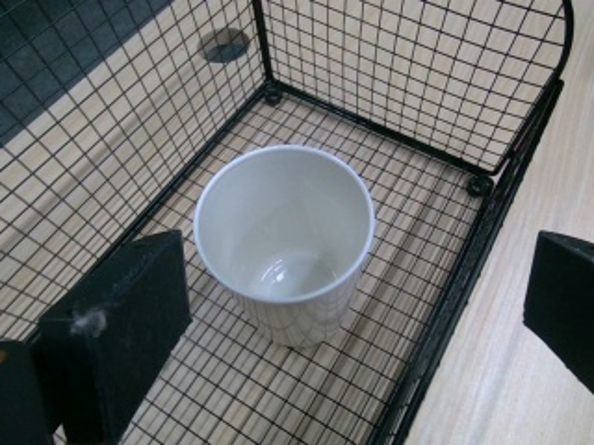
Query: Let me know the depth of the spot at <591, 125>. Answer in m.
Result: 0.312 m or so.
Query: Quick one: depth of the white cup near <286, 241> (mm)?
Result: 253 mm from the camera.
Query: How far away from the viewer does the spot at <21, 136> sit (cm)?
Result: I'd say 33.8 cm.
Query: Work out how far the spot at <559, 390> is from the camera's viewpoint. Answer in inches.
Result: It's about 8.8 in away.
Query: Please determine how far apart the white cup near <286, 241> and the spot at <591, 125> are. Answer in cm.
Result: Roughly 26.9 cm in a straight line.
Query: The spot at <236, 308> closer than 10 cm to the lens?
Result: no
